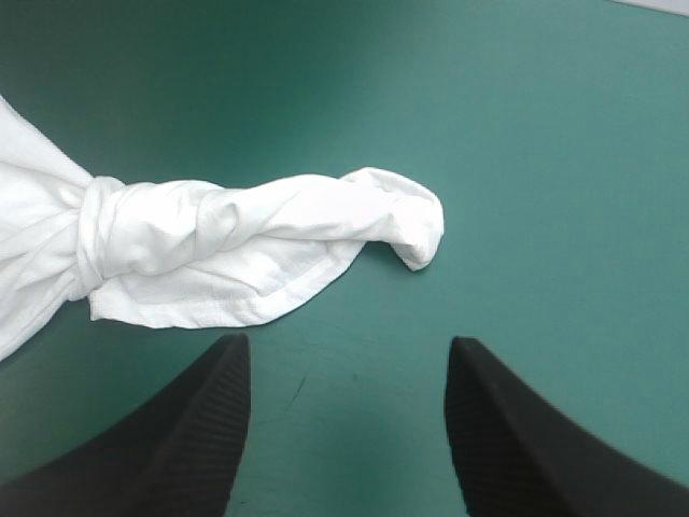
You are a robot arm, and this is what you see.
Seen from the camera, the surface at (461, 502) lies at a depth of 34.1 cm.
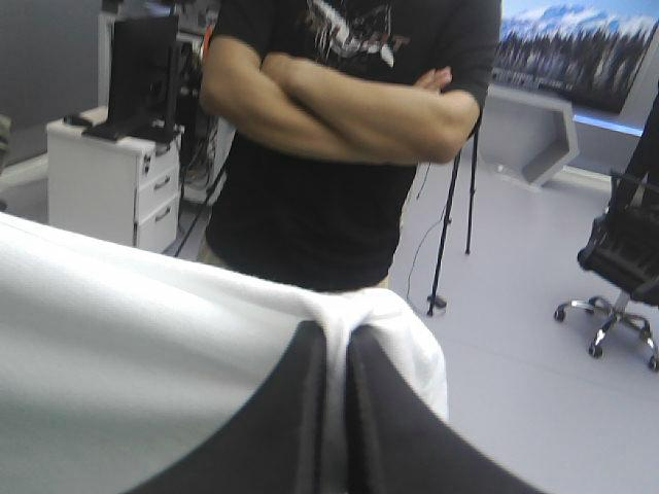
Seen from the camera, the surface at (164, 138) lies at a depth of 218.9 cm.
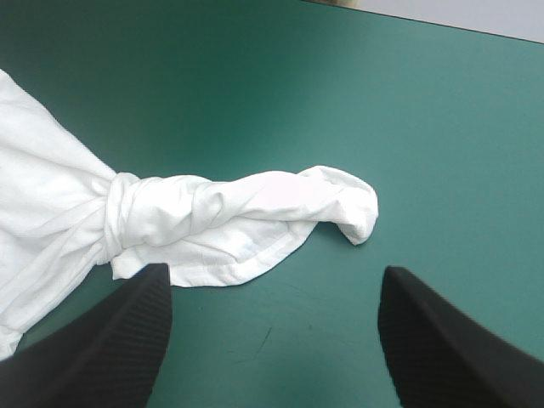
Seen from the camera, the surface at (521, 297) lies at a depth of 37.8 cm.
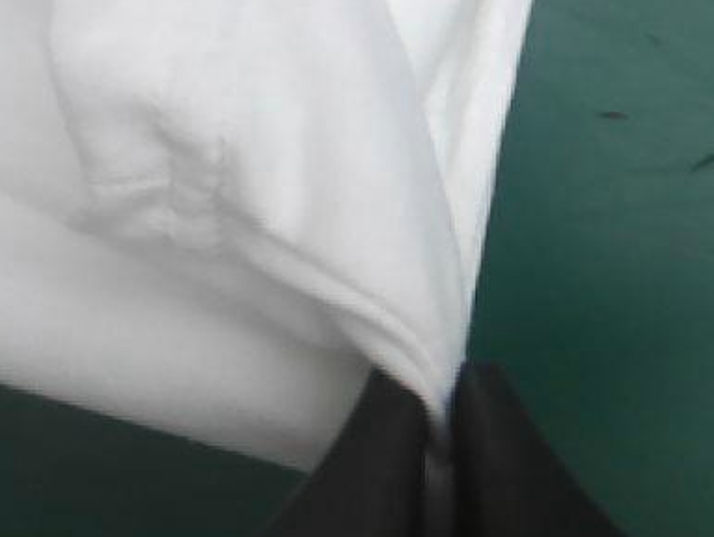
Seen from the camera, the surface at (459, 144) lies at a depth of 14.5 cm.
